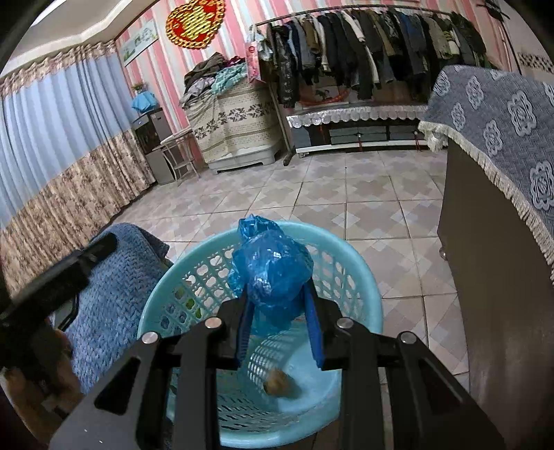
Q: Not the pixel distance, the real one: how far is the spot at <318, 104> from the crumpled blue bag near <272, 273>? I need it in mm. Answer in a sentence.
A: It comes to 2096 millimeters.
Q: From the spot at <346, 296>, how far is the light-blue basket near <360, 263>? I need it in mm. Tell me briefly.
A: Somewhere around 60 millimeters.
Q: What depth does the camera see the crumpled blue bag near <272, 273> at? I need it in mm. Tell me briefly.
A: Estimated at 102 millimeters.
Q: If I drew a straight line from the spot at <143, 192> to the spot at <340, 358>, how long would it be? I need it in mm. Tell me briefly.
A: About 3360 millimeters apart.
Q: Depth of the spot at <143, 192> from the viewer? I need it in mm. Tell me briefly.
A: Close to 2683 millimeters.
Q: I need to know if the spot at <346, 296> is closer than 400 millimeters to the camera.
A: yes
